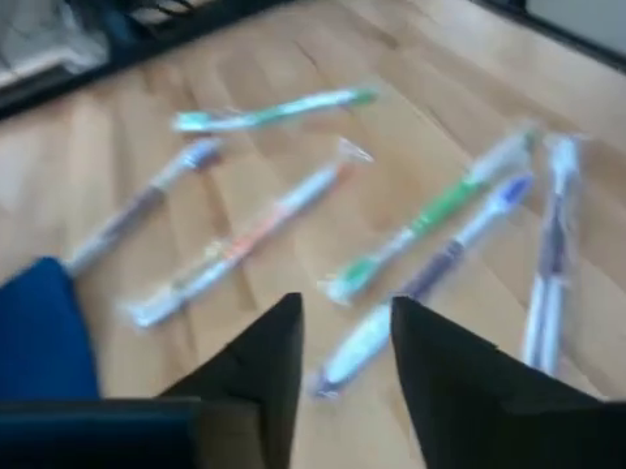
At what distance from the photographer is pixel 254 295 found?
0.266m

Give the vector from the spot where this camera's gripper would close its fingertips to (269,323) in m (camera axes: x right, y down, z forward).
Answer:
(-0.018, -0.002, -0.023)

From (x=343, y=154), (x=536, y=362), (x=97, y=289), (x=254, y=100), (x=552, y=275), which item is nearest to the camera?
(x=536, y=362)

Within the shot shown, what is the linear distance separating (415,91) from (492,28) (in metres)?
0.120

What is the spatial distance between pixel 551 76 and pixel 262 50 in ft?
0.990

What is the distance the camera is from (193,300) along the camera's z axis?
27.4 centimetres

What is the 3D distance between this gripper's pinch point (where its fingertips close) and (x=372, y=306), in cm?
13.4

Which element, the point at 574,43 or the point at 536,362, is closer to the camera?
the point at 536,362

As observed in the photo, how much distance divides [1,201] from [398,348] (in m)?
0.453

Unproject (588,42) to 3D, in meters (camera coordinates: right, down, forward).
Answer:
(0.230, -0.161, 0.353)

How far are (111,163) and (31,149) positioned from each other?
134 mm

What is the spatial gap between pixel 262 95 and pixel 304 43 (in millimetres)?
101

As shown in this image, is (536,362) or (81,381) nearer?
(536,362)

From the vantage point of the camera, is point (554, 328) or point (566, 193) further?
point (566, 193)

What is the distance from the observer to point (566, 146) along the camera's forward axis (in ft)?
0.932

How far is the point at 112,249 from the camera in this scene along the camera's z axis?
12.74 inches

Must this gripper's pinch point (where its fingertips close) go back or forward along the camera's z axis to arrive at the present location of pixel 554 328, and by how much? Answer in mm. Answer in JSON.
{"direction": "forward", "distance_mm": 98}

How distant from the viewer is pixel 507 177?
10.93 inches

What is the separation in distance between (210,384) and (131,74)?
0.560 m

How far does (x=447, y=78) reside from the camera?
36.7 centimetres

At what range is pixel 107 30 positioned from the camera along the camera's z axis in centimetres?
51.9

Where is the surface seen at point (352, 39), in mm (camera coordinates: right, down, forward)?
(42, -209, 453)

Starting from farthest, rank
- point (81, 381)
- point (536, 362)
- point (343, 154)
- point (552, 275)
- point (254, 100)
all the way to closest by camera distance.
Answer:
point (254, 100) > point (343, 154) > point (81, 381) > point (552, 275) > point (536, 362)

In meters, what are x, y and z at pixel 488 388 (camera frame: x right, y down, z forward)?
(0.026, 0.023, 0.061)

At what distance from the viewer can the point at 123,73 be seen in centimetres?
53.6

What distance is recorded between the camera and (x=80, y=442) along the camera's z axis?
3.6cm

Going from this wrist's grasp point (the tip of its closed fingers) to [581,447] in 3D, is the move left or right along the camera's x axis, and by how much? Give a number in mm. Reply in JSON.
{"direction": "right", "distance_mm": 18}
